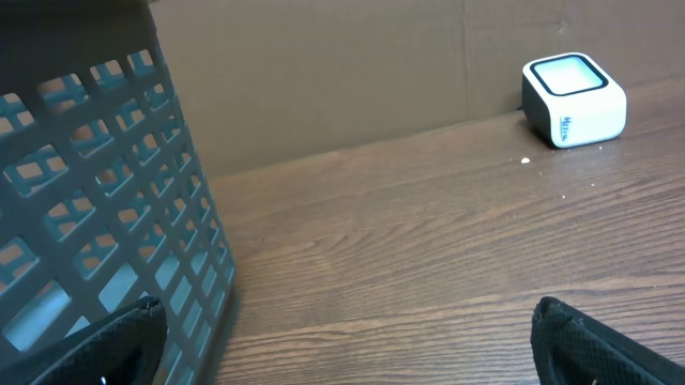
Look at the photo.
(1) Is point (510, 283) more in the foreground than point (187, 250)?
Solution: No
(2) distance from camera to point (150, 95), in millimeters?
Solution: 215 millimeters or so.
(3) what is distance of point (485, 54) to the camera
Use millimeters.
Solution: Approximately 548 millimeters.
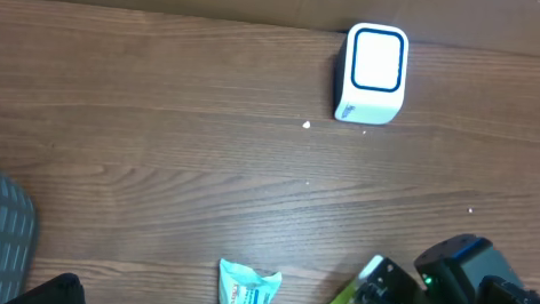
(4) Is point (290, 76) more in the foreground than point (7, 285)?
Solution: No
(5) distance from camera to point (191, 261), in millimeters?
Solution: 473 millimeters or so.
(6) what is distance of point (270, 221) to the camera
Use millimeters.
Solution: Approximately 503 millimeters.
